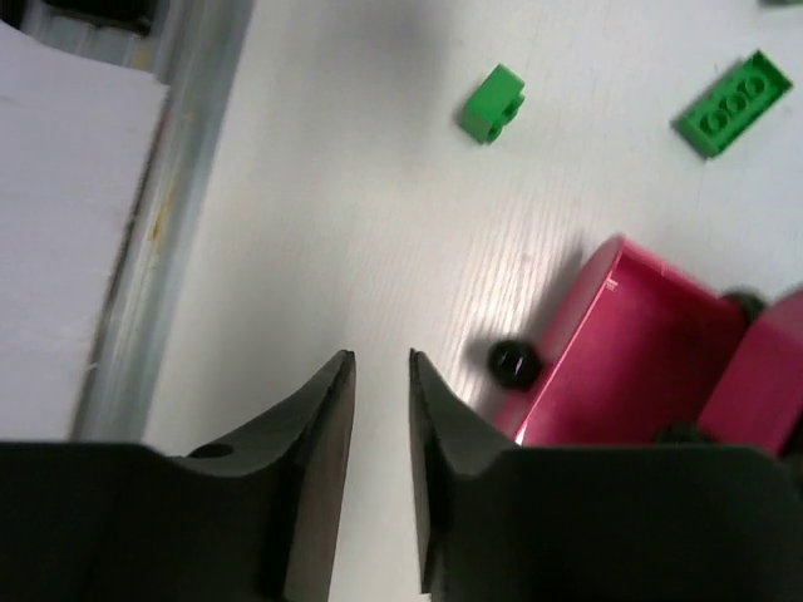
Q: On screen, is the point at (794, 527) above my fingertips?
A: no
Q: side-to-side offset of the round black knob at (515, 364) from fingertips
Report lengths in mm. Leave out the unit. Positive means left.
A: -65
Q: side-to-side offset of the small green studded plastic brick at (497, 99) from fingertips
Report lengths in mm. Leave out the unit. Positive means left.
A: -59
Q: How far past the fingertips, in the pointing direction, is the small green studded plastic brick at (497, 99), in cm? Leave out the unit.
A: 18.3
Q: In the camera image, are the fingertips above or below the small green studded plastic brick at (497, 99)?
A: below
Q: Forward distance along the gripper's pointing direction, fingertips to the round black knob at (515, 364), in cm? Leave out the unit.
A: 5.8
